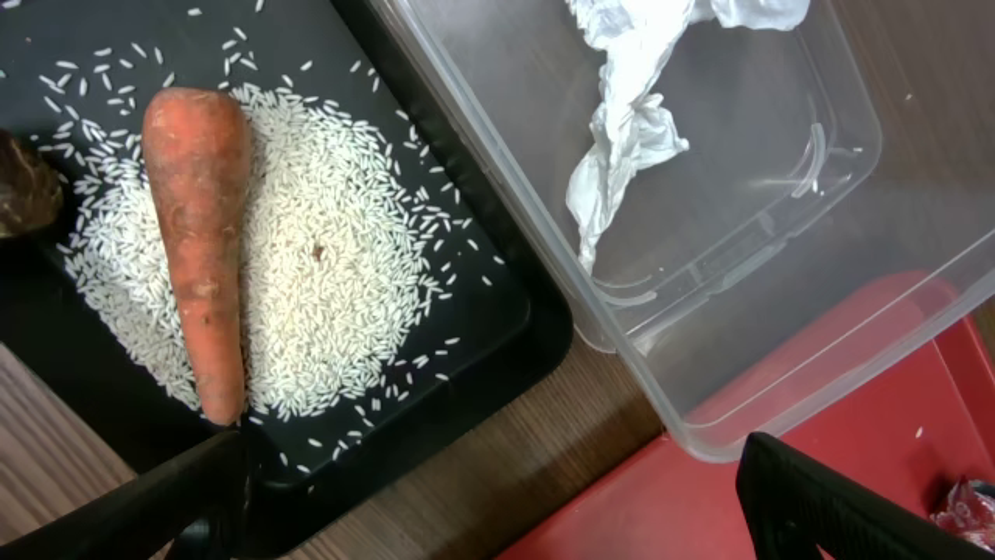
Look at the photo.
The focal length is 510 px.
> The carrot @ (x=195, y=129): which way does the white tissue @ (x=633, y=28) have to move to get there, right or left?
left
> Toward which side of the photo does the red serving tray @ (x=904, y=436) have to be moved to sit in line with the gripper?
left
> For the black tray @ (x=509, y=318), the stationary target, which direction must the carrot be moved horizontally in the image?
right
